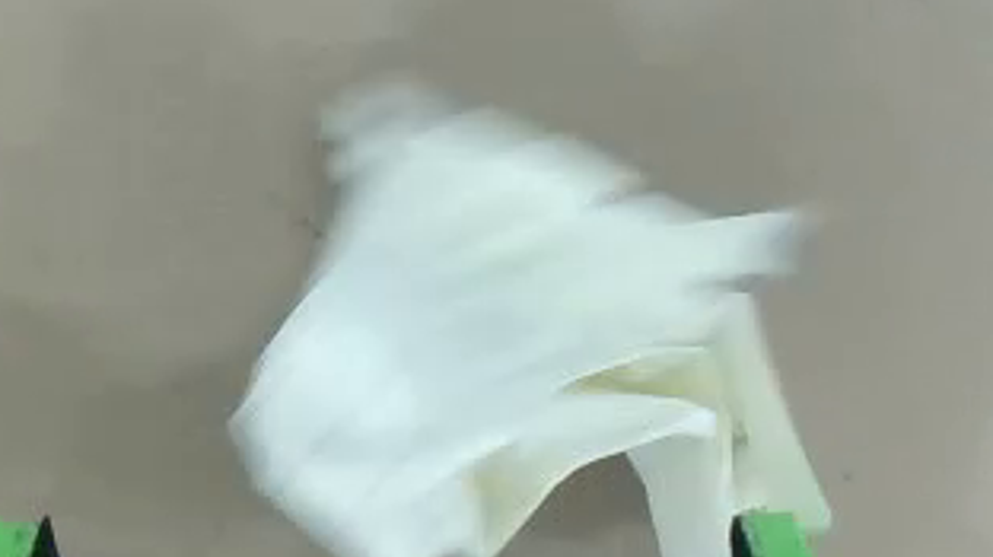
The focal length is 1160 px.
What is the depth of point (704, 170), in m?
0.15
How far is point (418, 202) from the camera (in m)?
0.15
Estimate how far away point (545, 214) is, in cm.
14.9
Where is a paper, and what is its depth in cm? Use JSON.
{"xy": [514, 319], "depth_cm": 14.5}
